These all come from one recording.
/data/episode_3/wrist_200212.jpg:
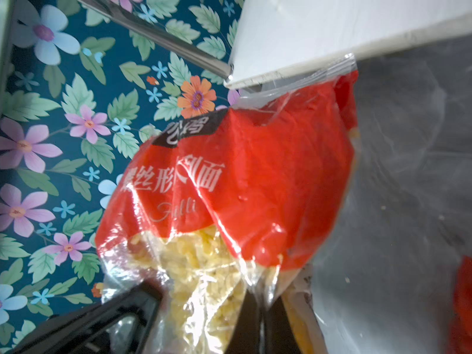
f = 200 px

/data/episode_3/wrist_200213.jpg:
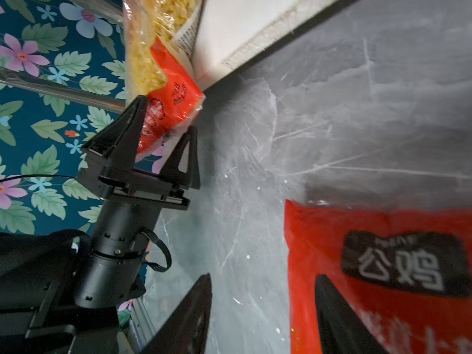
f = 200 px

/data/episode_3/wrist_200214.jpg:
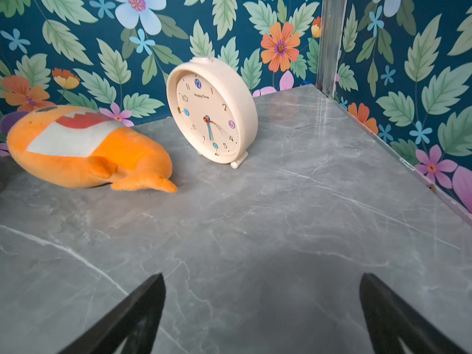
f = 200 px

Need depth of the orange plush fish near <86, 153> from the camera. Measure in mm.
262 mm.
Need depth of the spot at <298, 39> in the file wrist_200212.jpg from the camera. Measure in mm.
207 mm.
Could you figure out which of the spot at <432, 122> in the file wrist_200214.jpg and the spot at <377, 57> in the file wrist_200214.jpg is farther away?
The spot at <377, 57> in the file wrist_200214.jpg.
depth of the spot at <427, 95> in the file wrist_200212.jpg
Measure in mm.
146 mm.
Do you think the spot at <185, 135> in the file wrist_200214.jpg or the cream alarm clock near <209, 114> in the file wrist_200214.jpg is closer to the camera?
The cream alarm clock near <209, 114> in the file wrist_200214.jpg.
